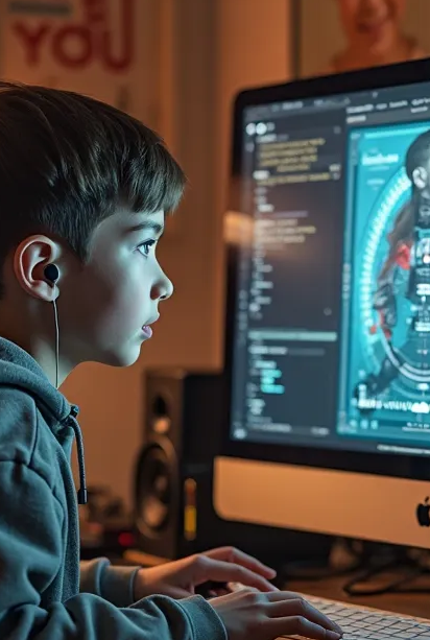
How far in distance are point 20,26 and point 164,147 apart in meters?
1.11

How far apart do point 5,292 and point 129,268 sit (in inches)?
5.0

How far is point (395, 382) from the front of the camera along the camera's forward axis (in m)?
1.54

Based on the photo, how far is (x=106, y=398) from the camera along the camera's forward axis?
8.43 ft

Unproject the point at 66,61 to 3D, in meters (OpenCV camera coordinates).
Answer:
(-0.27, -0.47, 2.51)

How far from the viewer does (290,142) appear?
1.69 m

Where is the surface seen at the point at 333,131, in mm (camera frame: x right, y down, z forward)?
(139, -221, 1636)

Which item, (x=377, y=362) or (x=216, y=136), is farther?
(x=216, y=136)

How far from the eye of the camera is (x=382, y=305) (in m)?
1.55

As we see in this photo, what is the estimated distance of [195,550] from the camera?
1.93m

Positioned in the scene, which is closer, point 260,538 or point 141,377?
point 260,538

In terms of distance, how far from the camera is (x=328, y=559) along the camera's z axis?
6.27ft

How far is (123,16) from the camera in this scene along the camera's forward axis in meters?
2.56

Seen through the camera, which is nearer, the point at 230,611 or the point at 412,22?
the point at 230,611

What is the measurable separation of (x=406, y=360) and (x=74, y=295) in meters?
0.38

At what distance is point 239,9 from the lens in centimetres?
260

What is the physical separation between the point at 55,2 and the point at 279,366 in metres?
1.09

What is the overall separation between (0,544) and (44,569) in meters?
0.05

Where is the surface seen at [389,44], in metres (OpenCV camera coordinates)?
(0.28, -0.43, 2.20)

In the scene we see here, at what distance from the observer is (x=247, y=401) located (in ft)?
5.70

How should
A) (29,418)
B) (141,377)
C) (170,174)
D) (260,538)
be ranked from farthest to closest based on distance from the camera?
(141,377) > (260,538) > (170,174) > (29,418)

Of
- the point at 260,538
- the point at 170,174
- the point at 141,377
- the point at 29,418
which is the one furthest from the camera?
the point at 141,377

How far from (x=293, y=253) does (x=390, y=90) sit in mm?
235
